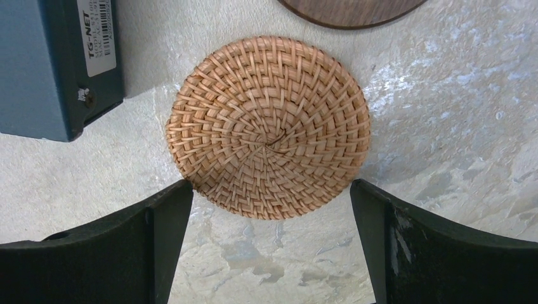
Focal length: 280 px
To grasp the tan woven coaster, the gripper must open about 9.5 centimetres.
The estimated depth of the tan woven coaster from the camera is 13.1 centimetres.
